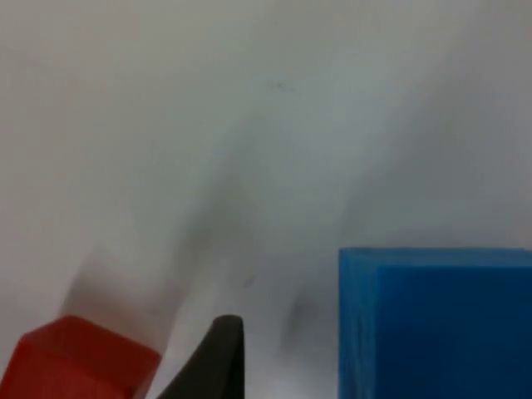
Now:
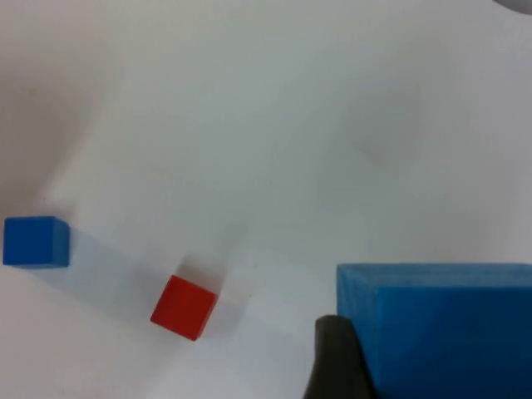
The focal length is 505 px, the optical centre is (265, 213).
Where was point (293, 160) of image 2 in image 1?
[324, 31]
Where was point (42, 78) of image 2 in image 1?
out of view
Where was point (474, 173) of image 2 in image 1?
out of view
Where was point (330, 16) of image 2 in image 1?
out of view
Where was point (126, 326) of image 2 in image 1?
out of view
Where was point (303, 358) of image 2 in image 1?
out of view
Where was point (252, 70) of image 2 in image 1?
out of view
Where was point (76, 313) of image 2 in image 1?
out of view
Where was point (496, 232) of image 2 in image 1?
out of view
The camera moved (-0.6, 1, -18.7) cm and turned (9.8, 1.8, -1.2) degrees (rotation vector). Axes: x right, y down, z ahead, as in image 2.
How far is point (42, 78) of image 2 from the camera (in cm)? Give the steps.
In image 1: out of view, so can't triangulate
Depth by eye ≈ 34.5 cm
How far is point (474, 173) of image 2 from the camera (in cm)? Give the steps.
In image 1: out of view, so can't triangulate
Depth by eye ≈ 34.5 cm
